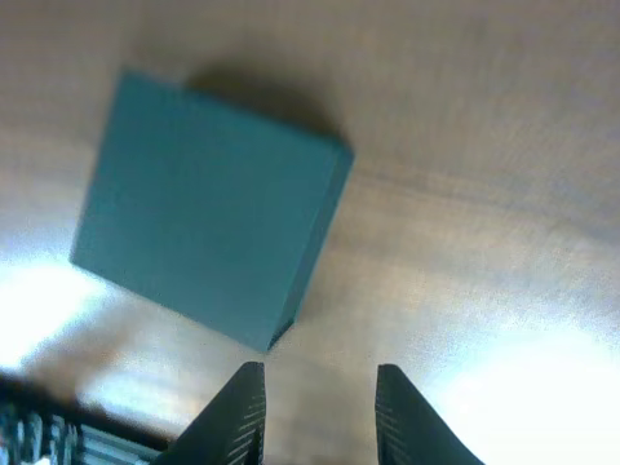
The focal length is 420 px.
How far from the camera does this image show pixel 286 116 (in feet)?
1.34

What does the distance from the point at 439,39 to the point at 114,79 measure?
13.21 inches

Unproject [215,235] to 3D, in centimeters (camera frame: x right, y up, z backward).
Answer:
(-7.8, -0.3, -34.7)

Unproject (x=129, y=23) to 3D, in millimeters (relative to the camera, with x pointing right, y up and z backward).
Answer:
(-189, 219, -440)

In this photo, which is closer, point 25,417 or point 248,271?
point 248,271

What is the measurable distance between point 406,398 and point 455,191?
332 millimetres

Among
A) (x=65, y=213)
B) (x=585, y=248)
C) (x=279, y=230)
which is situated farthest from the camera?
(x=65, y=213)

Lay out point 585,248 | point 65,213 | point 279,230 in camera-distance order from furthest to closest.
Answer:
1. point 65,213
2. point 585,248
3. point 279,230

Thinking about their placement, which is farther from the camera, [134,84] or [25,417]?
[25,417]

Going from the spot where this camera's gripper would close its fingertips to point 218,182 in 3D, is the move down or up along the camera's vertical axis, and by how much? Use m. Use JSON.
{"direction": "up", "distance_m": 0.075}

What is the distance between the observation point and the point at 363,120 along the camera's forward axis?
39.2 centimetres

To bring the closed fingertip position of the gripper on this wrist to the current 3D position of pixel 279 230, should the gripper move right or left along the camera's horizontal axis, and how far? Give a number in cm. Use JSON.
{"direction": "left", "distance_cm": 2.6}

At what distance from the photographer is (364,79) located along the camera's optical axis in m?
0.39

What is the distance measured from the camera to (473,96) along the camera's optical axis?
1.201 ft

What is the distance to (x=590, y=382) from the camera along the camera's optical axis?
367 mm

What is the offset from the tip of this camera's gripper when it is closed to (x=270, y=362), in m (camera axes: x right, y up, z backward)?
(-0.043, -0.102, -0.346)

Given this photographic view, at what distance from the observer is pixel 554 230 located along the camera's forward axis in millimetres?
361

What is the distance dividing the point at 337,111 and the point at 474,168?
0.447 feet

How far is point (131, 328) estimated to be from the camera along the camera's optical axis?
1.569 ft

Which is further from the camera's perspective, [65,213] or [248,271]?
[65,213]

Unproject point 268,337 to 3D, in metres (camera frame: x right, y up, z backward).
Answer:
(-0.034, -0.086, -0.346)

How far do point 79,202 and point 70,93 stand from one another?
12.0 centimetres

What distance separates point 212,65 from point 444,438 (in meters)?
0.43

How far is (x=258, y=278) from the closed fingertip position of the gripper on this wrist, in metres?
0.25

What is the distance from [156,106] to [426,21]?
24.7 centimetres

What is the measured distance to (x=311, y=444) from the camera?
0.44 meters

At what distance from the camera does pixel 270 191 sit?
33.2 cm
